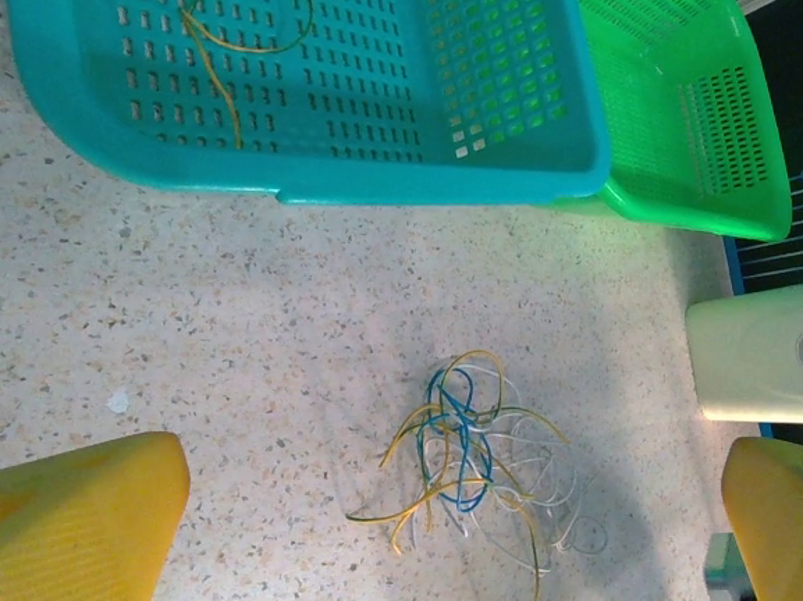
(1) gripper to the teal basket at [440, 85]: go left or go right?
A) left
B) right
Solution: A)
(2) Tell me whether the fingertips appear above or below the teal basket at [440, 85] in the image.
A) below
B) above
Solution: A)
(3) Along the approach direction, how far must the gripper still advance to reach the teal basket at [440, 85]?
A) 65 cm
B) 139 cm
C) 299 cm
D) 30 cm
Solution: D)
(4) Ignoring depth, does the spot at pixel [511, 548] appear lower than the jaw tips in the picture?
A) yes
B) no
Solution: A)
